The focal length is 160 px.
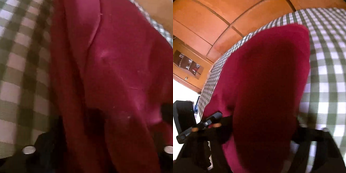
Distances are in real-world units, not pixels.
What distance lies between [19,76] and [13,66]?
11 mm

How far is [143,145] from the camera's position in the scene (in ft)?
0.262

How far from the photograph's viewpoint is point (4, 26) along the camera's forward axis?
134 millimetres

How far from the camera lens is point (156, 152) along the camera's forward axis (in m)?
0.075

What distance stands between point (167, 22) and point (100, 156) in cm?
64.5

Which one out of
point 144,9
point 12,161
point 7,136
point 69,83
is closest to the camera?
point 12,161

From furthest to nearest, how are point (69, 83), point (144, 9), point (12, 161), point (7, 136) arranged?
1. point (144, 9)
2. point (69, 83)
3. point (7, 136)
4. point (12, 161)

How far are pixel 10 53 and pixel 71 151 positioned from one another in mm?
94

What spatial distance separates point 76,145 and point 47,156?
0.079 ft

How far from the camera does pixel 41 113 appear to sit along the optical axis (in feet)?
0.389

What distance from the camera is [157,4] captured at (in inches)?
19.41

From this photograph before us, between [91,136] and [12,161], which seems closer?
[12,161]

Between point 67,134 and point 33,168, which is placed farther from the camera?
point 67,134

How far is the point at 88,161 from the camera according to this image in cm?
9.1

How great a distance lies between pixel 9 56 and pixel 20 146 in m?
0.074

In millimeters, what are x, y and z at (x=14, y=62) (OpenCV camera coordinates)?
(-61, -19, 124)

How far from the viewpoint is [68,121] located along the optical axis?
105mm

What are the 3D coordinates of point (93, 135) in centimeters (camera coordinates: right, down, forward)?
(0.4, 3.2, 10.0)

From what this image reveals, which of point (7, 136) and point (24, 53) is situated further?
point (24, 53)

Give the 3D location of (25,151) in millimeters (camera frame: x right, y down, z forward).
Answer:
(-34, 35, 78)

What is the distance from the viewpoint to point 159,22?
56.3 cm

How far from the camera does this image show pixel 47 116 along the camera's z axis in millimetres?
120

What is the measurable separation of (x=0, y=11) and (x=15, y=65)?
2.73 inches
